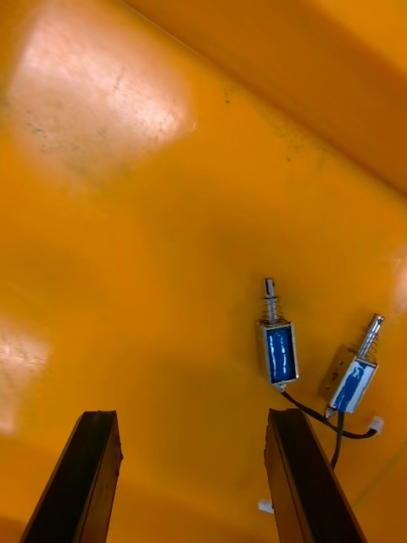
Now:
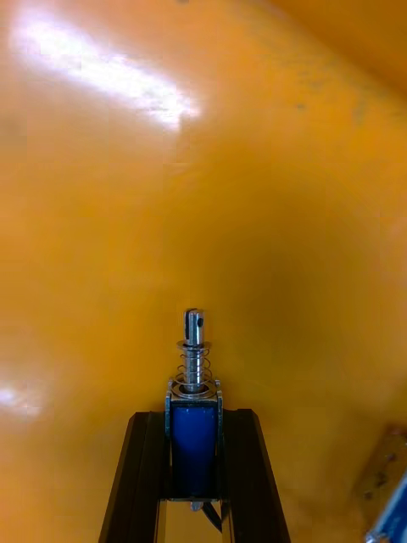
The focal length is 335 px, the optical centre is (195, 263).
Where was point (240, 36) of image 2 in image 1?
[256, 120]
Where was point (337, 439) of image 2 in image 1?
[308, 359]
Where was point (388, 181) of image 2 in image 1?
[337, 202]
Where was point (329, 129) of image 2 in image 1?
[304, 172]
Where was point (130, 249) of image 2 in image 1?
[187, 240]
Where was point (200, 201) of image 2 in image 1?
[230, 212]
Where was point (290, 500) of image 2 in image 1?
[279, 400]
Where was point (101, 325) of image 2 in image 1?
[167, 287]
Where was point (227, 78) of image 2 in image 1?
[248, 143]
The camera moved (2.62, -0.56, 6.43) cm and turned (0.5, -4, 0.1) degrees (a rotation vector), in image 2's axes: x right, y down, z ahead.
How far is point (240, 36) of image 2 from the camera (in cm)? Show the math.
In image 1: (256, 120)
Lens distortion: small
With the camera's turn undone = (256, 120) rotated by (-0.5, 4, -0.1) degrees = (280, 121)
Disparity in y = 121 - 36 = 85 px
Pixels from centre = 121 - 263 = -142 px
Depth = (focal length * move down - pixels from centre * move ahead) / disparity = (335 * (-0.56) - (-142) * 6.43) / 85 = (-187.6 - (-913.06)) / 85 = 725.46 / 85 = 8.5 cm
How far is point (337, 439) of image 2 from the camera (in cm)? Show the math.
In image 1: (308, 359)
Lens distortion: small
With the camera's turn undone = (308, 359) rotated by (-0.5, 4, -0.1) degrees = (335, 365)
Disparity in y = 365 - 439 = -74 px
Pixels from centre = 365 - 263 = 102 px
Depth = (focal length * move down - pixels from centre * move ahead) / disparity = (335 * (-0.56) - 102 * 6.43) / (-74) = (-187.6 - 655.86) / (-74) = -843.46 / (-74) = 11.4 cm
